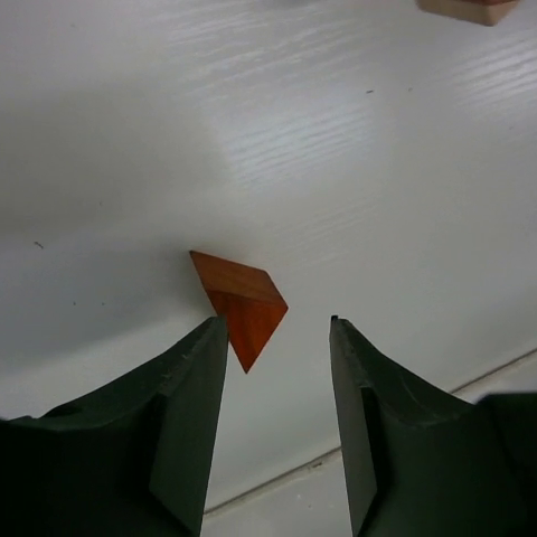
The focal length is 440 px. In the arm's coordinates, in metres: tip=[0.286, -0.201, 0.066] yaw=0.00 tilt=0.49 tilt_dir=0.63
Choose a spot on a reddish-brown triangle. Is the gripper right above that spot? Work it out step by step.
Reddish-brown triangle: at (243, 293)
Where the gripper would land: (226, 243)
Offset right in the picture ≈ -0.001 m
Offset up in the picture ≈ -0.011 m
Picture right, in the arm's axes = (cos(yaw), sin(yaw)) = (cos(0.00), sin(0.00)) = (1.000, 0.000)
Picture up, in the arm's axes = (-sin(yaw), cos(yaw)) = (0.000, 1.000)
Move = offset right × picture right + offset up × picture up = -0.001 × (1.000, 0.000) + (-0.011) × (0.000, 1.000) = (-0.001, -0.011) m
New position = tip + move = (0.286, -0.201) + (-0.001, -0.011) = (0.285, -0.212) m
Distance to move = √((-0.001)² + (-0.011)²) = 0.011 m
Lined up (within 0.02 m)? 0.011 < 0.02, so yes
